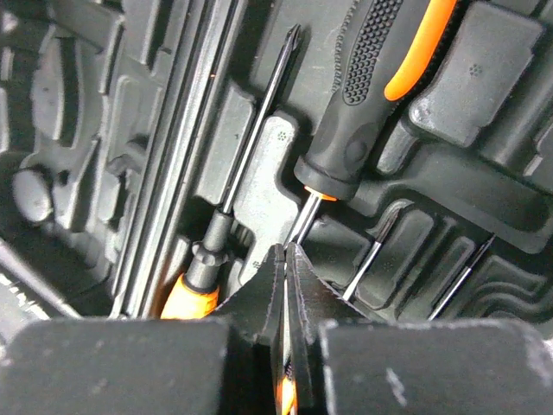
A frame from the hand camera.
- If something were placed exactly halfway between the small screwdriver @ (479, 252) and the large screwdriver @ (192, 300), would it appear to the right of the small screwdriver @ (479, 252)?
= no
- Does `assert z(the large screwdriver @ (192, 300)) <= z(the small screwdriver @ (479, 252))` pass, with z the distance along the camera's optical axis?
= no
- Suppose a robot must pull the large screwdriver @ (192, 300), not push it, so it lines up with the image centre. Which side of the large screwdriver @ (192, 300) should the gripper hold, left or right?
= right
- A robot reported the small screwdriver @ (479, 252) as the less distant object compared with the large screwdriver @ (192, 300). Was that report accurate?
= yes
